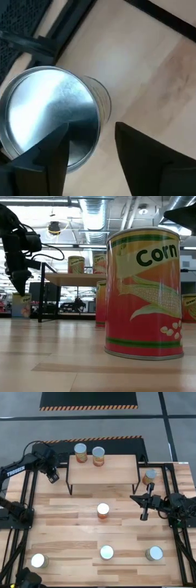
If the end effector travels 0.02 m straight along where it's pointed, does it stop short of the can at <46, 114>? no
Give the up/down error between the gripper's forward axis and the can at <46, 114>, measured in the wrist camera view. up 0.008 m
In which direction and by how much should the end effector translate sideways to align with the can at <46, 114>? left 0.029 m
